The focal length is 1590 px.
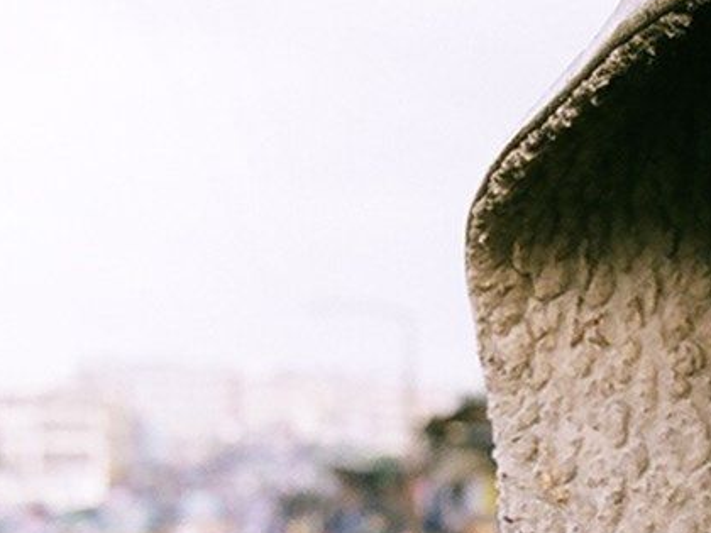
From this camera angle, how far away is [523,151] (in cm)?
133

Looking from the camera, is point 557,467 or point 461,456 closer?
point 557,467

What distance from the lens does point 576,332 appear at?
151 cm

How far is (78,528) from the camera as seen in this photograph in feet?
137

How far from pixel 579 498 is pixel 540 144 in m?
0.38

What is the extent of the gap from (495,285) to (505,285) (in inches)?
0.4

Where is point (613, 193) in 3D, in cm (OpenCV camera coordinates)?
(25, -7, 150)

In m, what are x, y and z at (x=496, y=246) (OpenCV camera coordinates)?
(0.13, -0.02, 1.46)

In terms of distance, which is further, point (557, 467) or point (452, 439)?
point (452, 439)

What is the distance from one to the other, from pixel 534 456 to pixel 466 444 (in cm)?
1725

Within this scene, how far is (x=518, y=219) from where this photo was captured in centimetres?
146

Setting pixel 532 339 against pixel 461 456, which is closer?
pixel 532 339

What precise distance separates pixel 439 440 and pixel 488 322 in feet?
61.6

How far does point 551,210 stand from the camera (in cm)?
147

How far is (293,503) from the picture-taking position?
46802 mm

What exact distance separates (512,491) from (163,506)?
187 ft

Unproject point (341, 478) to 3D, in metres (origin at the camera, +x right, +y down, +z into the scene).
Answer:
(-0.27, 4.53, 34.55)

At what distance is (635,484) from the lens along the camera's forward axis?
4.94ft

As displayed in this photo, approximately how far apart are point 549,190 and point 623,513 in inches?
12.6

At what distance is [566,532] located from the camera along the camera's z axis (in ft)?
4.97

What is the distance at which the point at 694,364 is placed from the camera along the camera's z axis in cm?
152
